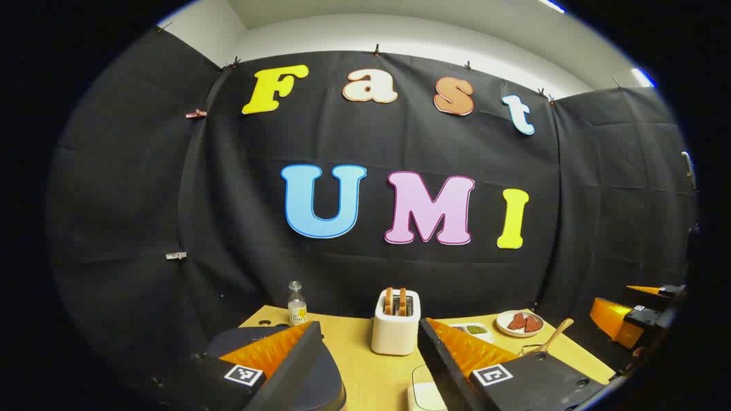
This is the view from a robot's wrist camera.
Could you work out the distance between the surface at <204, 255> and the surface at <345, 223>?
649 mm
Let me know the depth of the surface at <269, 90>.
845 mm
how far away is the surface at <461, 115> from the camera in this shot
816 mm
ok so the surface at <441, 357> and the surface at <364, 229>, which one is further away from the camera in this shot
The surface at <364, 229>
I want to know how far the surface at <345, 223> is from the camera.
783 mm
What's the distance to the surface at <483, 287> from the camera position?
744 mm
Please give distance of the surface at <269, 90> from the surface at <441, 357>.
1164 mm
